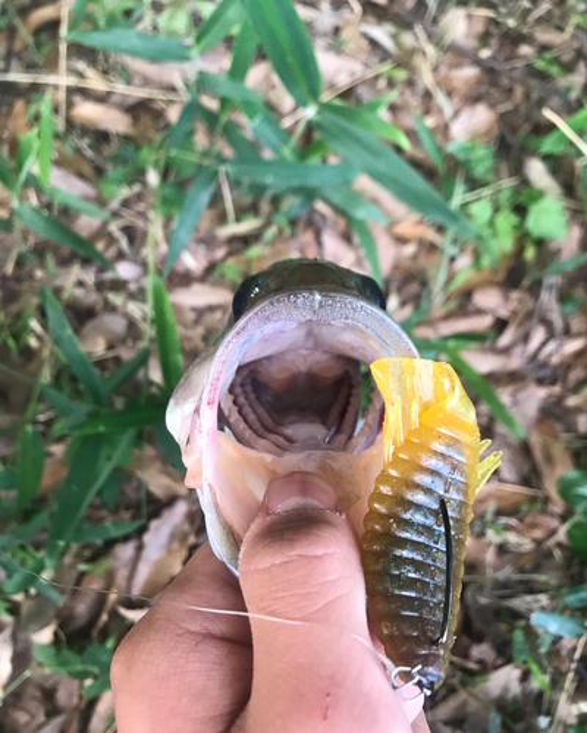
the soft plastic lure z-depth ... 24.7 cm
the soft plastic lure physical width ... 2.8 cm
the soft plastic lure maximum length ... 8.8 cm
